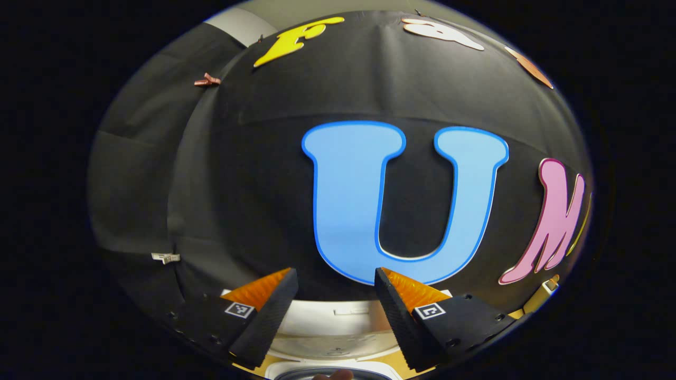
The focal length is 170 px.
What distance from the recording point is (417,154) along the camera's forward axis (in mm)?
216

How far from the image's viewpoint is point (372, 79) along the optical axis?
0.22 meters

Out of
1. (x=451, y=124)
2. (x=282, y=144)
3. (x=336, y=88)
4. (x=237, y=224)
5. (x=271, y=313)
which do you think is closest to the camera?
(x=271, y=313)

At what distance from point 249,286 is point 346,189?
0.658ft

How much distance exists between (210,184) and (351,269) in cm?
45.3

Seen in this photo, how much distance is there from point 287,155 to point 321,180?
91mm

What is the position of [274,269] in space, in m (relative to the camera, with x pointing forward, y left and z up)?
(0.345, 0.153, -0.204)

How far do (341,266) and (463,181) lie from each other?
0.825 ft

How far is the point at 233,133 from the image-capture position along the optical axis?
35.9cm

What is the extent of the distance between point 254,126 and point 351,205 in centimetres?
30.0

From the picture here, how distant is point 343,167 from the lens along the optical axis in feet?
0.84

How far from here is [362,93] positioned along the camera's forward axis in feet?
0.77

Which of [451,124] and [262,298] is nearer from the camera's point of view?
[262,298]

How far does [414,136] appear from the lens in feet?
0.70

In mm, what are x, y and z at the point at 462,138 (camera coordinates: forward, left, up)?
(185, -181, 93)

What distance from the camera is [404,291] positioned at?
0.09 m

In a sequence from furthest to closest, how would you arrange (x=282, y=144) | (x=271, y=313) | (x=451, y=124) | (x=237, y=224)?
(x=237, y=224) > (x=282, y=144) > (x=451, y=124) > (x=271, y=313)

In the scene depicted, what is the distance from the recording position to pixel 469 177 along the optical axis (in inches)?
7.42

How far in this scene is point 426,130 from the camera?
20.6 cm

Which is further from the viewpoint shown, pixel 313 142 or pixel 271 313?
pixel 313 142

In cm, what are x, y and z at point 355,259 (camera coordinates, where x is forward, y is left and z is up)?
(26.5, -2.8, -12.5)

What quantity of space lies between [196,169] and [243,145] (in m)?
0.22

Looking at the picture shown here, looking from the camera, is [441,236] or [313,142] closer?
[441,236]
